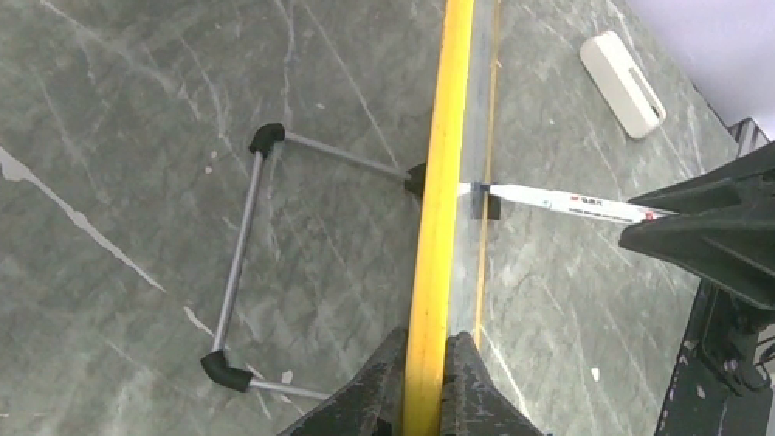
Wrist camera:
To reach the marker at pixel <572, 207>, the hand has to go right.
The forward offset of the marker at pixel <572, 207> from the gripper's fingertips along the tool axis is 13.6 cm.
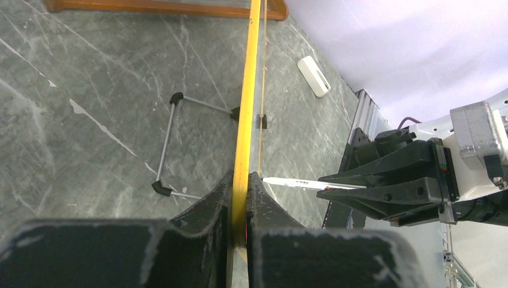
To reach the silver-white marker at pixel <299, 182>, the hand has to go right.
The forward offset of the silver-white marker at pixel <299, 182> from the gripper's fingertips along the tool axis is 7.6 cm.
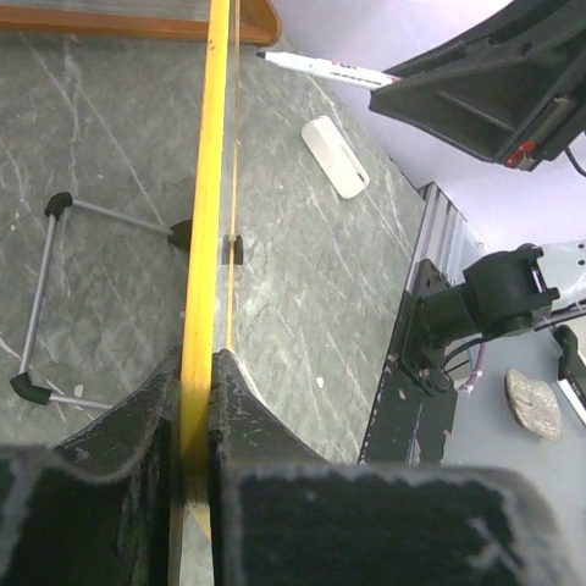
To reach the marker at pixel <324, 71>, the hand has to go right.
The forward offset of the marker at pixel <324, 71> from the gripper's fingertips along the tool axis is 21.1 cm.
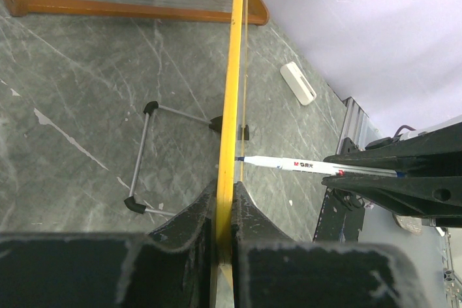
To reach the marker at pixel <293, 165>, the hand has to go right.
The forward offset of the marker at pixel <293, 165> from the gripper's fingertips along the tool axis is 4.8 cm.
